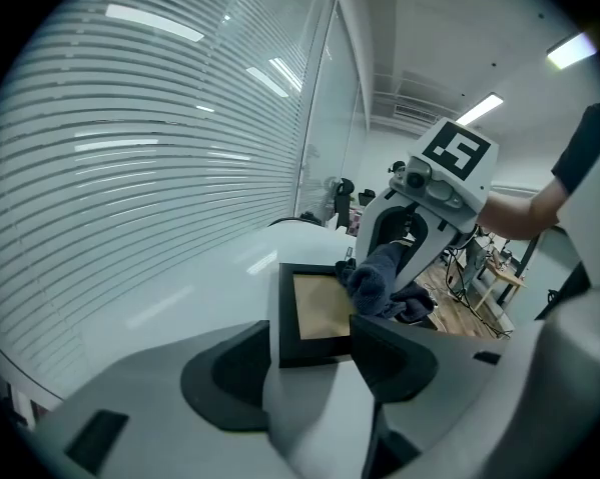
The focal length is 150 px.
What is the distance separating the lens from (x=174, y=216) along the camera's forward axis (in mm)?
299

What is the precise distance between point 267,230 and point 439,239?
0.289 metres

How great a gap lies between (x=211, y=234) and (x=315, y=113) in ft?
2.568

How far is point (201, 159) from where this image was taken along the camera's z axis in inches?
12.27

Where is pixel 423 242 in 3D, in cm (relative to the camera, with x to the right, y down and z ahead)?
(12.1, 0.3, 12.2)

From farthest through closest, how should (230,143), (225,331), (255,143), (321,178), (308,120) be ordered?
(321,178)
(308,120)
(255,143)
(230,143)
(225,331)

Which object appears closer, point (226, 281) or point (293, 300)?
point (293, 300)

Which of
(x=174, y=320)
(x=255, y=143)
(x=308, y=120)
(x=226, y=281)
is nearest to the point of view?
(x=174, y=320)

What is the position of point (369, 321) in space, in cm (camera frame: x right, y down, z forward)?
(3.8, 4.6, 7.4)

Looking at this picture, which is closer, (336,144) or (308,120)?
(308,120)

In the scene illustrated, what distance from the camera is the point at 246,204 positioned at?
1.691 feet

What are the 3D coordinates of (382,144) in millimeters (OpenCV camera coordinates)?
(1632, -1927, 2496)

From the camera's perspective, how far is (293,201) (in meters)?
0.835

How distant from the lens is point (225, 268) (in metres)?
0.185

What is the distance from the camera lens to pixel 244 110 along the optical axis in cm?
34.9

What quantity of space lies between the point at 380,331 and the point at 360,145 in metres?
2.805

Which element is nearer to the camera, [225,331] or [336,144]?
[225,331]

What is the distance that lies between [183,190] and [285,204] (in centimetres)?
51.4

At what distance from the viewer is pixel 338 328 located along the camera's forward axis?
4.12 inches

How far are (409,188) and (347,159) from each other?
181.5 cm

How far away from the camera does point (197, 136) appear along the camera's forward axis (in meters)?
0.276

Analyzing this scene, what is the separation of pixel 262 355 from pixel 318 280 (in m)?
0.106

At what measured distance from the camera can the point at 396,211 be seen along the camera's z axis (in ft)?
0.478
